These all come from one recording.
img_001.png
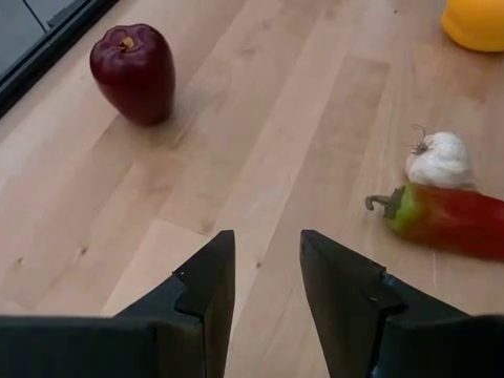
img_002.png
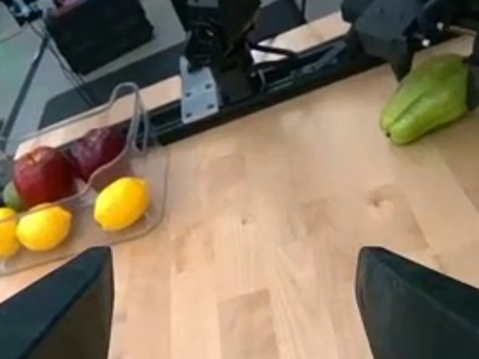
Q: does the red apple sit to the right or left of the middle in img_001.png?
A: left
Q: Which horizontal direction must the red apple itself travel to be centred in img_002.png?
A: right
